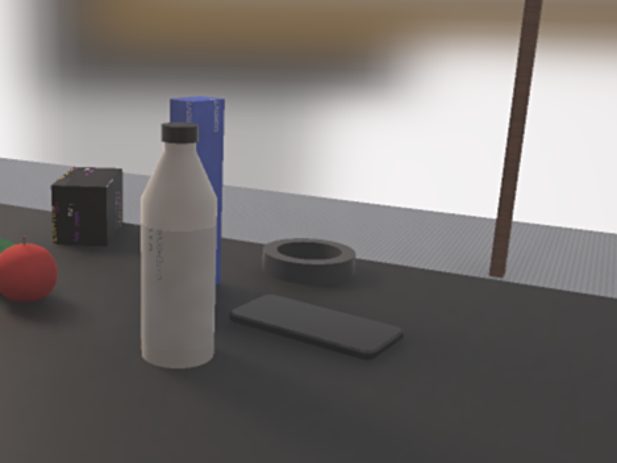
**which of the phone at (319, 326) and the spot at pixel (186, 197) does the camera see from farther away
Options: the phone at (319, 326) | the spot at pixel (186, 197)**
the phone at (319, 326)

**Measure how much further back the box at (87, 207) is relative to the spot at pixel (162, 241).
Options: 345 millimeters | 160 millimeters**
345 millimeters

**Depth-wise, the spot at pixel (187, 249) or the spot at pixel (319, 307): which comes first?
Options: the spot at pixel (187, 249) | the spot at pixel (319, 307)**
the spot at pixel (187, 249)

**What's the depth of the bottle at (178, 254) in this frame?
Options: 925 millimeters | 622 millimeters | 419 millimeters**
622 millimeters

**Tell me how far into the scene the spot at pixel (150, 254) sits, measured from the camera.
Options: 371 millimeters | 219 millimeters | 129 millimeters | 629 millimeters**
629 millimeters

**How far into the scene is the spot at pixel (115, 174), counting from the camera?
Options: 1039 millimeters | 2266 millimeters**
1039 millimeters

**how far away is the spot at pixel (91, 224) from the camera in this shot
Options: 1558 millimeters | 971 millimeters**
971 millimeters

